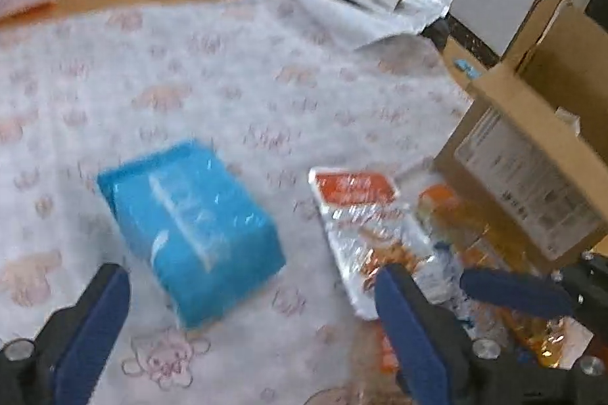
Question: To swap the places of the blue wrapped pack and the silver-and-orange snack pouch, which way in the image must the silver-and-orange snack pouch move, right or left?
Answer: left

Question: If a line-scan sensor read this frame column by column starting from the right edge, which would it capture first, the blue wrapped pack or the silver-and-orange snack pouch?
Answer: the silver-and-orange snack pouch

